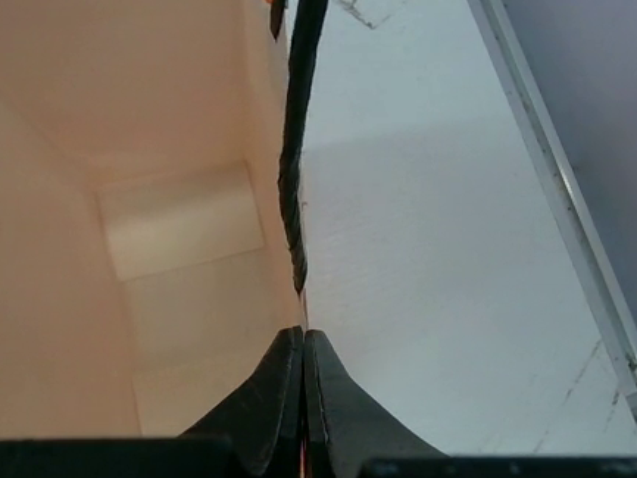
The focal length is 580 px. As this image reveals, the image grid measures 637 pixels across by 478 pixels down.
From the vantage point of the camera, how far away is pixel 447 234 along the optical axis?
435mm

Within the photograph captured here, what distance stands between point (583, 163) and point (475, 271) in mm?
141

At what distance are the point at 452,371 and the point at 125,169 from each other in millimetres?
264

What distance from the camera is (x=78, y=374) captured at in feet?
0.920

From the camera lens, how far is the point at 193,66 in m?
0.280

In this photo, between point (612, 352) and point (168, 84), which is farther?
point (612, 352)

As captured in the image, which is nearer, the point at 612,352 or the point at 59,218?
the point at 59,218

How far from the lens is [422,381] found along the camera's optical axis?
407 millimetres

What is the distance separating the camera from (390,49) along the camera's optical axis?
46.7cm

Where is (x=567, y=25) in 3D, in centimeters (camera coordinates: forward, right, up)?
(46.5, 19.5, 16.7)

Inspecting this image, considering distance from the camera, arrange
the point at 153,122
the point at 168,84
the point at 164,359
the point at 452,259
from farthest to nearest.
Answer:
the point at 452,259 > the point at 164,359 > the point at 153,122 > the point at 168,84

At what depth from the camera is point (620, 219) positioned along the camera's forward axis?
1.496 ft

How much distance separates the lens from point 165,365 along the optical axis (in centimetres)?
38.6

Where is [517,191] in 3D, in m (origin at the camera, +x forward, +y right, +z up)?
(0.448, 0.152, 0.036)

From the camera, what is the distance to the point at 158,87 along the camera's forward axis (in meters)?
0.289

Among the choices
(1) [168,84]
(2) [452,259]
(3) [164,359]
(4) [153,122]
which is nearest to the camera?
(1) [168,84]

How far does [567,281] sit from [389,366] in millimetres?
151

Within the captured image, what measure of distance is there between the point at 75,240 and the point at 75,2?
14.4cm

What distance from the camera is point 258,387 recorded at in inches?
4.04

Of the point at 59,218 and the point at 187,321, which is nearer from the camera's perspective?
the point at 59,218

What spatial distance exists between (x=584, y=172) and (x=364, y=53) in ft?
0.673

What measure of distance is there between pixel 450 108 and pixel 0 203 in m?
0.336

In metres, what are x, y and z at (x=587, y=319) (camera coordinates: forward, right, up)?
(0.429, 0.201, -0.060)
